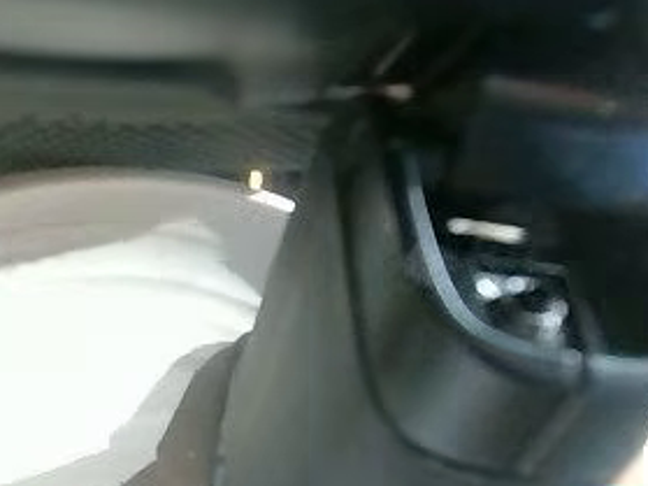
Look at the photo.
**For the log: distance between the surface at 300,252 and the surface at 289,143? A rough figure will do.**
17 millimeters

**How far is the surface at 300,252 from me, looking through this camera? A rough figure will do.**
64 millimeters

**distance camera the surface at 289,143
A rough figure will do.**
77 millimeters

